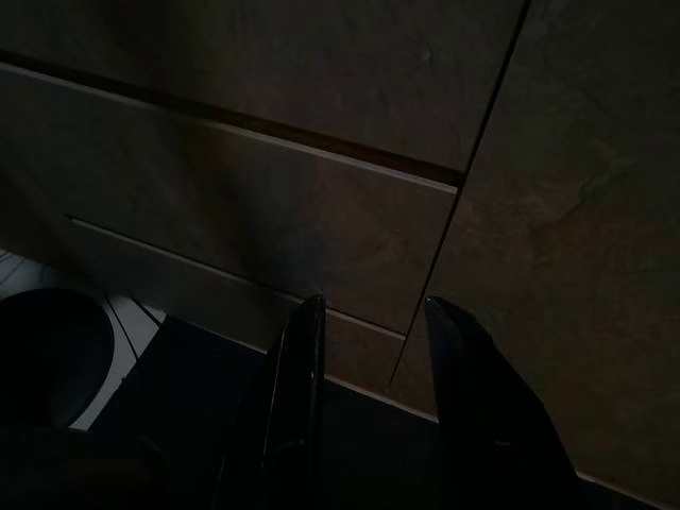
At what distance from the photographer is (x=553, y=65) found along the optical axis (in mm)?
208

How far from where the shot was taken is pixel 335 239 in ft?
1.290

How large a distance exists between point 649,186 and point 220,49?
26.9cm

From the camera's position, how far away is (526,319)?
1.241 ft

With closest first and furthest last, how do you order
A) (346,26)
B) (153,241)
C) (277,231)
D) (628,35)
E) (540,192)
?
(628,35)
(346,26)
(540,192)
(277,231)
(153,241)

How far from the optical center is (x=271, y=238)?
0.432 meters

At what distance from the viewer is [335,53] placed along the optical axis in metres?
0.247

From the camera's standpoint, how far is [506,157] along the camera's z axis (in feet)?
0.852

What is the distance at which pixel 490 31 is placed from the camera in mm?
208

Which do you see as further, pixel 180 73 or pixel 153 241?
pixel 153 241

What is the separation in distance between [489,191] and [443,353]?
0.703 ft

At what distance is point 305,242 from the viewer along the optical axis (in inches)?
16.40

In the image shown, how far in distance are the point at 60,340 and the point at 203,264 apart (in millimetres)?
495

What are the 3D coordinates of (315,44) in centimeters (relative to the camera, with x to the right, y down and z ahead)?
(-1.3, -11.8, 24.7)

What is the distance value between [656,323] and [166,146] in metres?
0.422

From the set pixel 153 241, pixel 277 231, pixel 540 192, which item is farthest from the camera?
pixel 153 241

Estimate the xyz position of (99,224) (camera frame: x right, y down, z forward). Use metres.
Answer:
(-0.316, -0.033, 0.571)

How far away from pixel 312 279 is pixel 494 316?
0.622 ft

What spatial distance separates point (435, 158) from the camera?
279 millimetres

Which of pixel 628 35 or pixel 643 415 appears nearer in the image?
pixel 628 35

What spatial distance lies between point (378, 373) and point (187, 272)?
0.306m

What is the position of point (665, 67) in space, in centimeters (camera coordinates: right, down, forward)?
(14.7, -8.2, 19.2)

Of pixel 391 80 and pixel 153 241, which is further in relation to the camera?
pixel 153 241
